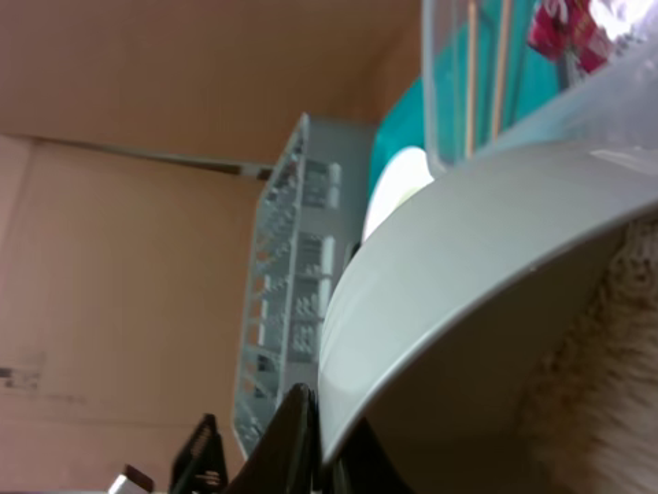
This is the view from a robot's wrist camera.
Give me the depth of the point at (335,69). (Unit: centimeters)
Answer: 68.8 cm.
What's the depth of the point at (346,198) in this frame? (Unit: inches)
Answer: 22.2 in.
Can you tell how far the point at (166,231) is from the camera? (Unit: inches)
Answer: 44.5 in.
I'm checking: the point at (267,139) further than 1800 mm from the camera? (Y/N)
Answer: N.
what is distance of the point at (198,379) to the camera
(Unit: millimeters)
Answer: 1082 mm.
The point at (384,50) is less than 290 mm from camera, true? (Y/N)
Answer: N.
